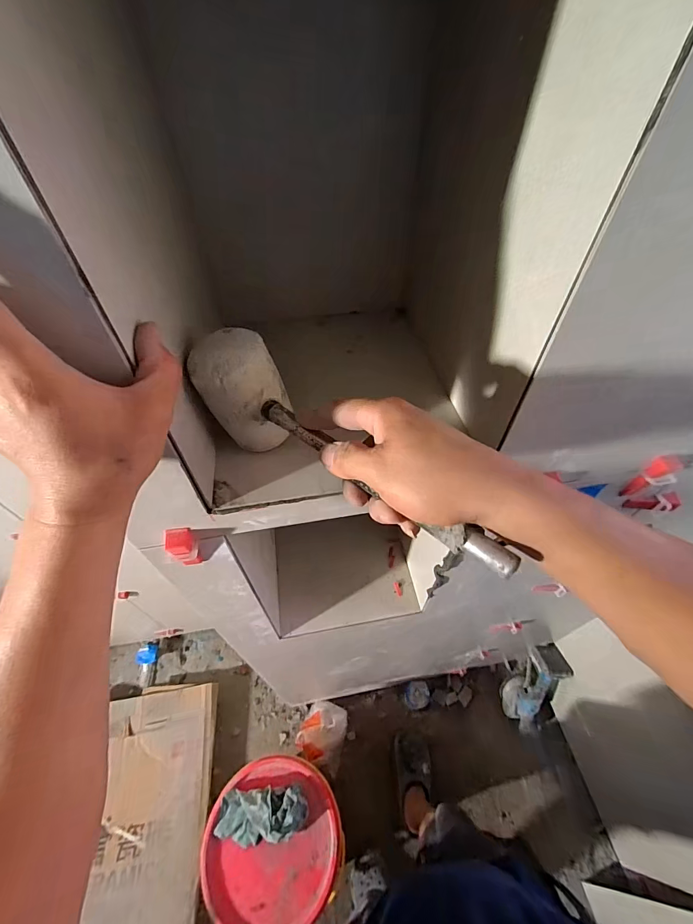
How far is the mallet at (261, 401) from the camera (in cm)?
28.6
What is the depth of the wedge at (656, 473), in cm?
41.7
